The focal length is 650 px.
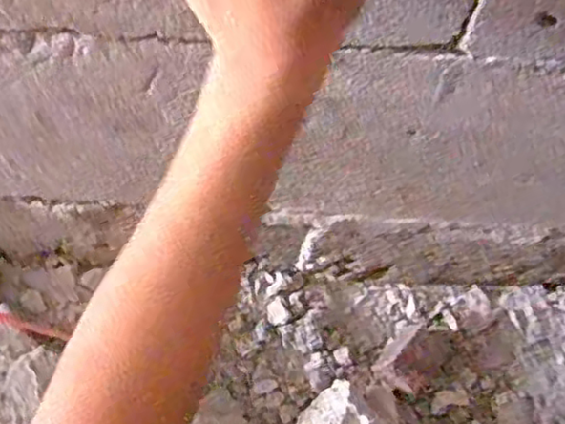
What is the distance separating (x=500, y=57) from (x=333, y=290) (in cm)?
37.1

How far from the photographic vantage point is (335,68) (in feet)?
1.405

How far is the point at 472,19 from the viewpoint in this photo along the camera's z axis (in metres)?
0.392

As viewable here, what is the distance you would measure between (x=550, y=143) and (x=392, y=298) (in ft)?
0.937

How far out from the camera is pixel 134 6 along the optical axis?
38.2 centimetres

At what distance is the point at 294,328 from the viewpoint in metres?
0.691

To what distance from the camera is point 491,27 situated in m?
0.395

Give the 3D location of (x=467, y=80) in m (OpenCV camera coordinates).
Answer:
(0.116, -0.081, 0.434)

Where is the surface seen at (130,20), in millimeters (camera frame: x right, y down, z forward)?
(-90, -109, 391)

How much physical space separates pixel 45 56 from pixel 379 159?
9.84 inches

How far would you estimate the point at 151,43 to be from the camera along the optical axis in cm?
40.7

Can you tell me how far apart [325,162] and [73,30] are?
0.693 feet

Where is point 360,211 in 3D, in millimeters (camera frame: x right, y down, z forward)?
(67, 2, 580)

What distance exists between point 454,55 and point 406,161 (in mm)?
115

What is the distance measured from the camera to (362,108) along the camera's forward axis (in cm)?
45.9

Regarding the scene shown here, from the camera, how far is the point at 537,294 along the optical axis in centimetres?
73.4

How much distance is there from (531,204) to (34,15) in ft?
1.340

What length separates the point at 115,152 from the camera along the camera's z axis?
514 millimetres
